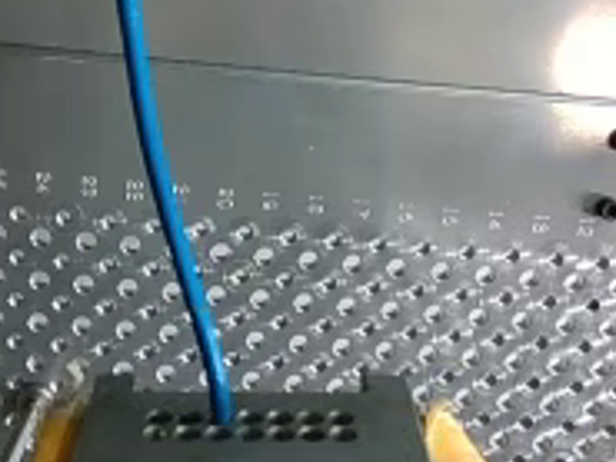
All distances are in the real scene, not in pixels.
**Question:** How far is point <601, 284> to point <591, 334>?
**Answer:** 0.9 in

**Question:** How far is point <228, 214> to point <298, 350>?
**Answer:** 2.8 in

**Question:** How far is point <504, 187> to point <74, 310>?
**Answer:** 7.8 in

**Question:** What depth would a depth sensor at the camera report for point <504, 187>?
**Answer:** 17.7 in

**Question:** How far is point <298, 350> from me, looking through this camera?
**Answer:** 18.1 in

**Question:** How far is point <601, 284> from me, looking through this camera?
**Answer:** 18.2 in

